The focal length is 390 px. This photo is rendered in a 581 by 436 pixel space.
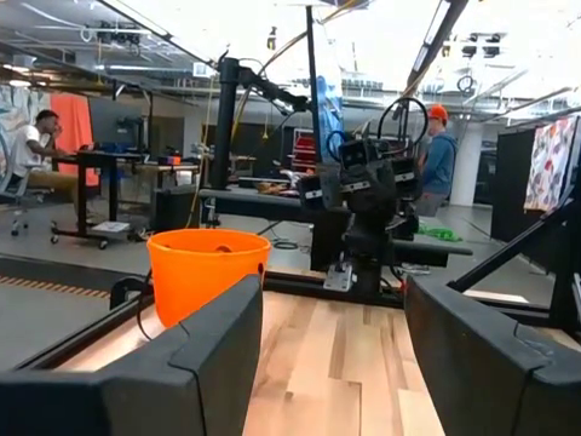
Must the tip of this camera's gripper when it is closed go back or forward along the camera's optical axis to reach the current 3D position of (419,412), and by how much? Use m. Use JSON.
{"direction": "forward", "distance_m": 0.323}

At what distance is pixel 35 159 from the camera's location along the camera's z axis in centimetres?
464.1

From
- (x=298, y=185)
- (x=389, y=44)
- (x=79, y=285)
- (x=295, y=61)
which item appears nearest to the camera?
(x=298, y=185)

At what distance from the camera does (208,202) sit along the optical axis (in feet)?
3.944

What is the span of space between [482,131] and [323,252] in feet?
16.004

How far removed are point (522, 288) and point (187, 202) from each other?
12.296 feet

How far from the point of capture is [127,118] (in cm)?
507.1

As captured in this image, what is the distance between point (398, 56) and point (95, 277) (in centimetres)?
391.0

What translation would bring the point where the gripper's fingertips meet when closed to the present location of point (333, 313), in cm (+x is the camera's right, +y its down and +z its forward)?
(6.5, 15.1, 59.5)

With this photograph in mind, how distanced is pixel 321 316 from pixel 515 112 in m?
5.408

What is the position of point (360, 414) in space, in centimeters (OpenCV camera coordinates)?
(7.6, 21.5, 42.3)

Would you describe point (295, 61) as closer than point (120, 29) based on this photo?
Yes

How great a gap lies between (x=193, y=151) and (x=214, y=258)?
16.859 feet

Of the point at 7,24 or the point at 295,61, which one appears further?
the point at 7,24

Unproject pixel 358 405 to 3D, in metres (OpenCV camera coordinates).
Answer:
(0.078, 0.213, 0.440)

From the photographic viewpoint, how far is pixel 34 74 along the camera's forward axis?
5297 millimetres

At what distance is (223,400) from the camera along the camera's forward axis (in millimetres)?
70

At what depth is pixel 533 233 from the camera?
0.690 meters

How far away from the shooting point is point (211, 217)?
4.046 feet

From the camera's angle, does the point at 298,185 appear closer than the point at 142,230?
Yes

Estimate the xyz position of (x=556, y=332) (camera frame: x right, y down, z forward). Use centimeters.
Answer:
(47.4, 20.4, 68.0)

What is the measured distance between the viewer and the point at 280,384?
471 millimetres

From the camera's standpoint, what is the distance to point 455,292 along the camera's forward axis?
9.1 cm

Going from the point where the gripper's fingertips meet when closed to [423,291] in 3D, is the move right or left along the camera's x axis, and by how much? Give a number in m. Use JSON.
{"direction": "right", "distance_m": 0.018}

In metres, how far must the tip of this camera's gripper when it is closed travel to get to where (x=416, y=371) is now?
0.479

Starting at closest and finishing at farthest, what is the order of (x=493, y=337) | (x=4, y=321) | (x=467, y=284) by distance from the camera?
1. (x=493, y=337)
2. (x=467, y=284)
3. (x=4, y=321)

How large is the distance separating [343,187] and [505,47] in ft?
17.255
